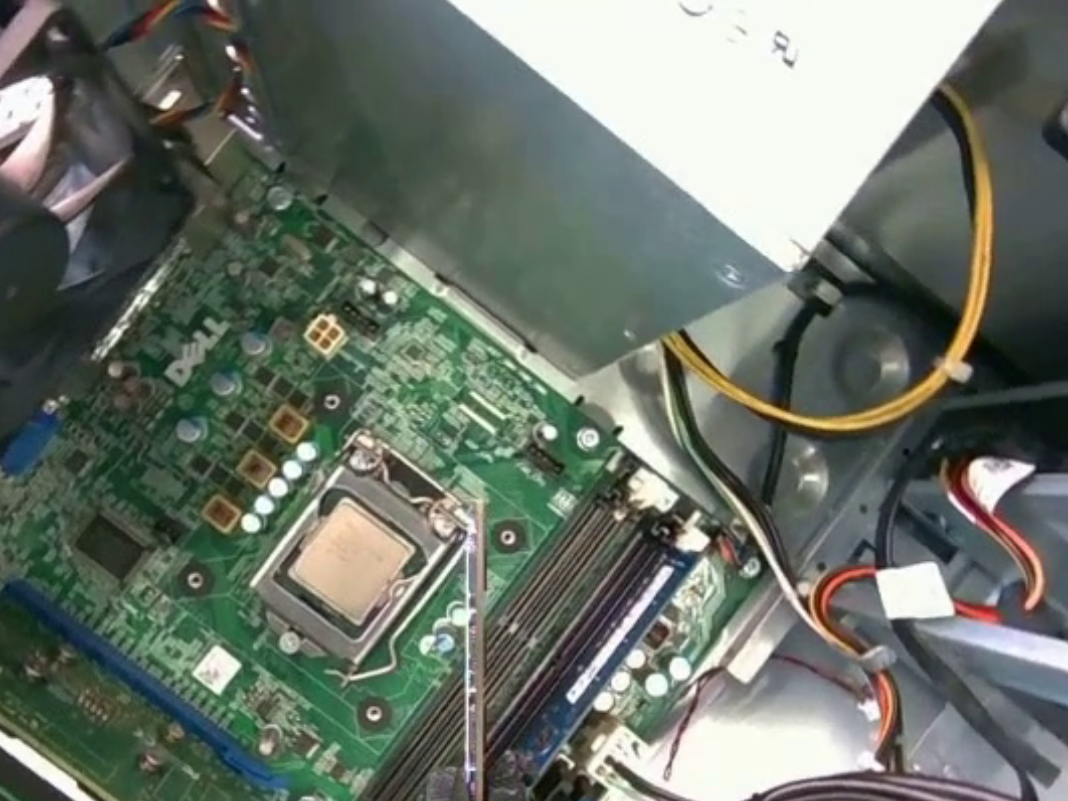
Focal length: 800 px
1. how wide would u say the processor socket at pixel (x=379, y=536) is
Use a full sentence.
The width of the processor socket at pixel (x=379, y=536) is 4.9 cm.
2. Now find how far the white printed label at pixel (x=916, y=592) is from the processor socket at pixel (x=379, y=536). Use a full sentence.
The distance from the processor socket at pixel (x=379, y=536) to the white printed label at pixel (x=916, y=592) is 15.5 cm.
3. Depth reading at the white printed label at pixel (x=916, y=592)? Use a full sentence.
The camera depth at the white printed label at pixel (x=916, y=592) is 20.6 cm.
